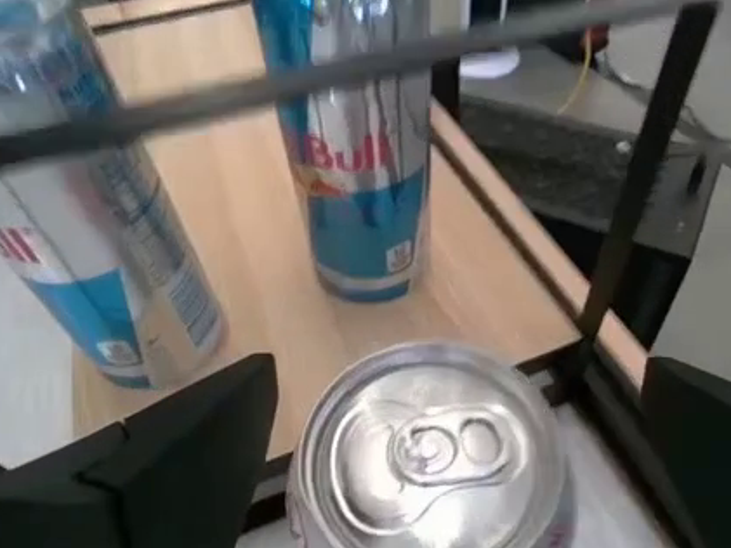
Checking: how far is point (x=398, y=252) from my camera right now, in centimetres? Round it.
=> 22 centimetres.
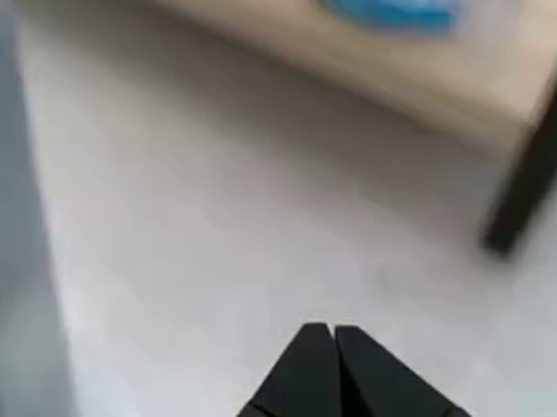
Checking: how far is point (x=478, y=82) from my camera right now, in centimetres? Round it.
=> 17 centimetres.
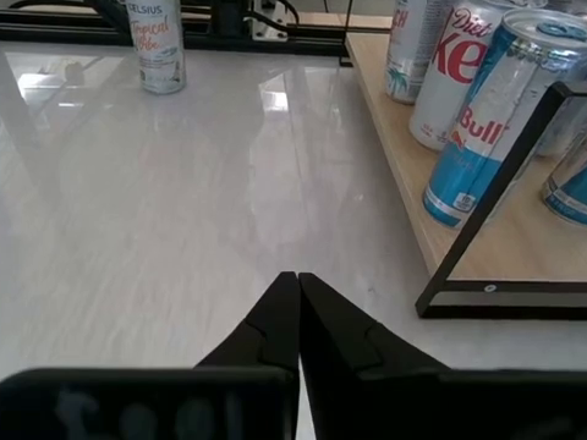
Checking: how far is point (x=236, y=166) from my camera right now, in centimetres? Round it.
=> 39 centimetres.
